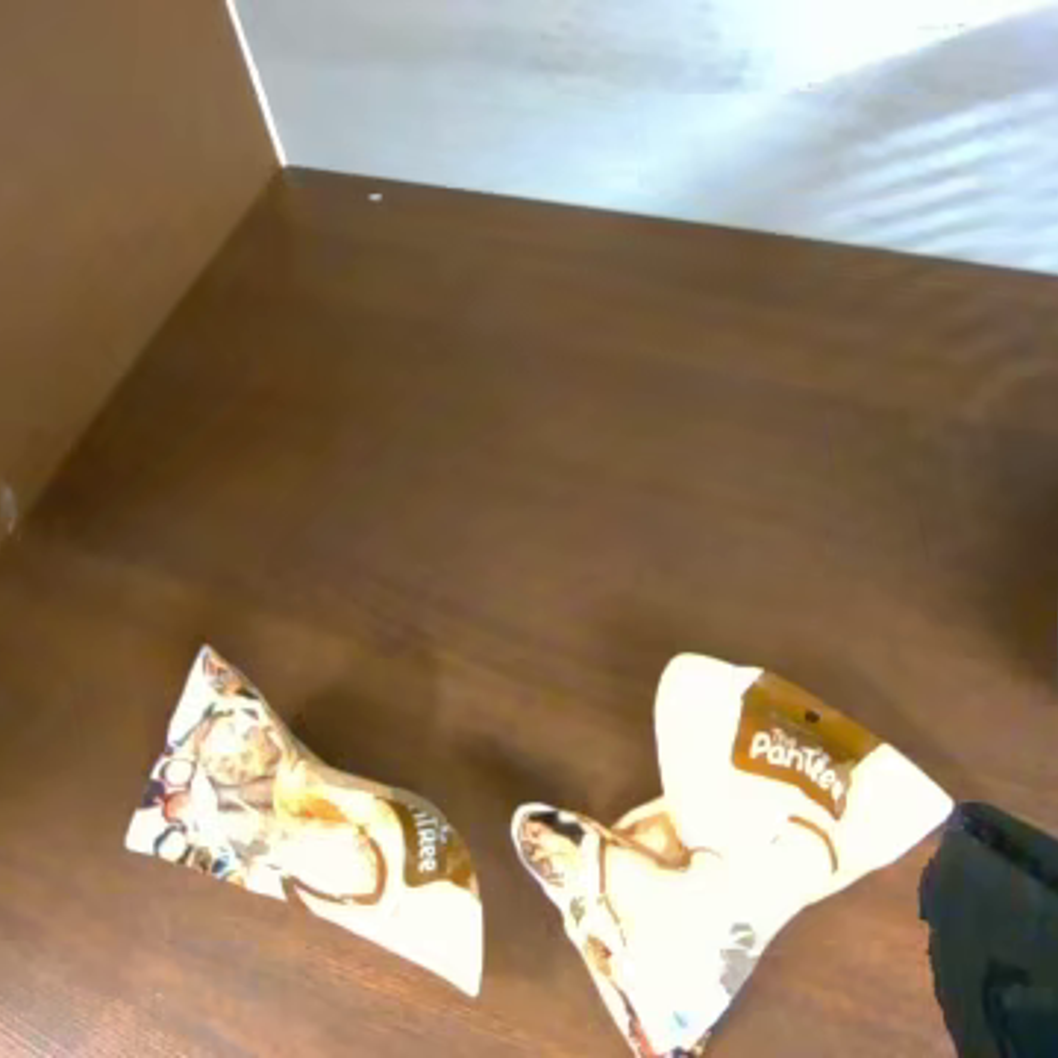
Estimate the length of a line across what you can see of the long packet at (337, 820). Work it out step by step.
Actual span ≈ 18.0 cm
Edge pixels: (167, 747), (474, 879)
Apparent span = sqrt((474 - 167)^2 + (879 - 747)^2) = 334 px
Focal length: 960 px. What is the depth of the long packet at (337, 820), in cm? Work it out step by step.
Distance from the camera = focal length * actual span / apparent span = 960 * 18.0 / 334 = 51.7 cm
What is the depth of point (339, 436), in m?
0.693
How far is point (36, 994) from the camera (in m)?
0.511
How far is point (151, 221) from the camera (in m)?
0.748
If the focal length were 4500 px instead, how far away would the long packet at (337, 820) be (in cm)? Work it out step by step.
Distance from the camera = focal length * actual span / apparent span = 4500 * 18.0 / 334 = 242.5 cm
